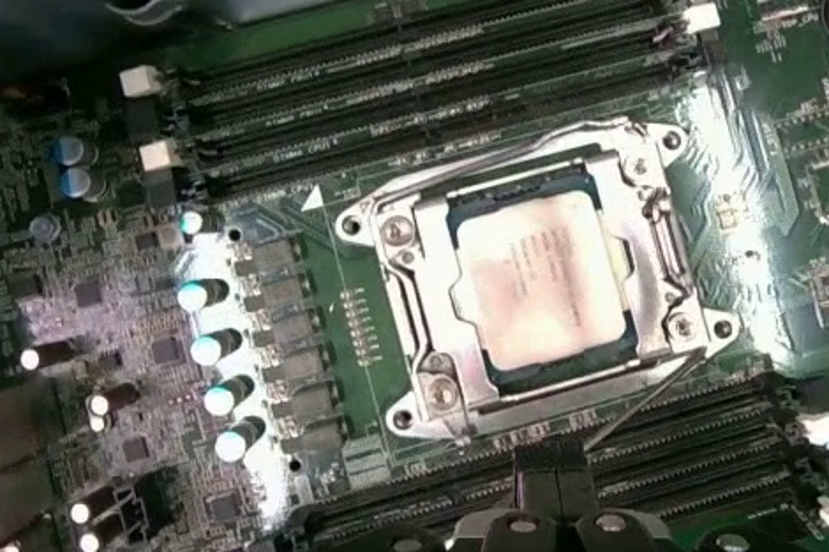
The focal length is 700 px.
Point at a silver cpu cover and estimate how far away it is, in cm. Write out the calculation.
Pixel: (542, 291)
Edges: (395, 319), (682, 237)
Span in pixels = sqrt((682 - 395)^2 + (319 - 237)^2) = 298 px
Real span ≈ 8.3 cm
Depth = focal length * real span / span in pixels = 700 * 8.3 / 298 = 19.5 cm
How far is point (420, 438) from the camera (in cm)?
19.5
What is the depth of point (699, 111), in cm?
20.4
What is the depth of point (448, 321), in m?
0.191
